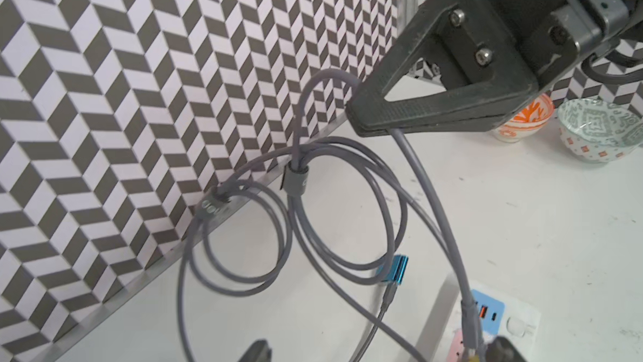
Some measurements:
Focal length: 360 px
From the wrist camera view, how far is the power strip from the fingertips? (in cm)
About 31.2 cm from the power strip.
